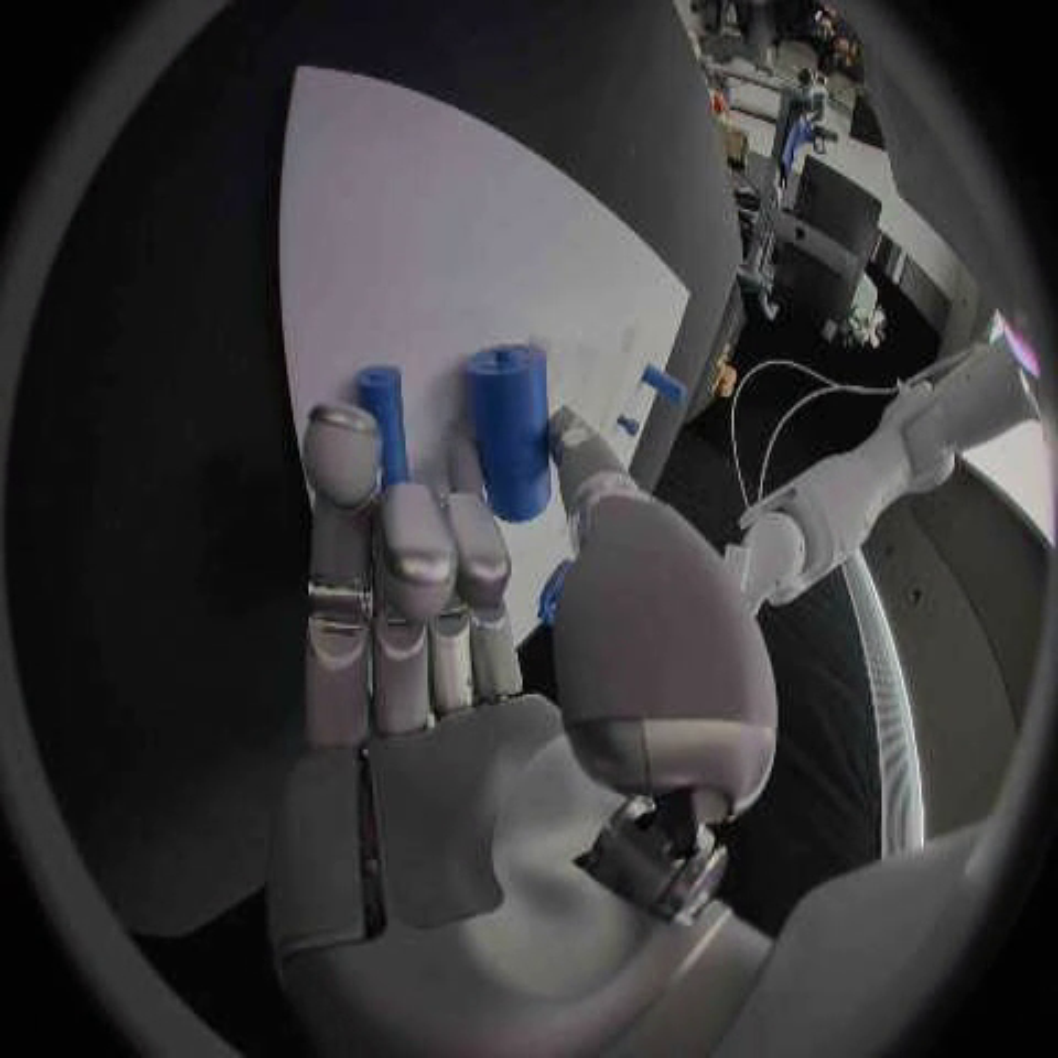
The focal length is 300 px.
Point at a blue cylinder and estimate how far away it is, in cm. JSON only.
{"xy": [508, 384], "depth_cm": 10.5}
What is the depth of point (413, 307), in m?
0.085
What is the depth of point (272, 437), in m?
0.072
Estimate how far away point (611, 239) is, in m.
0.134
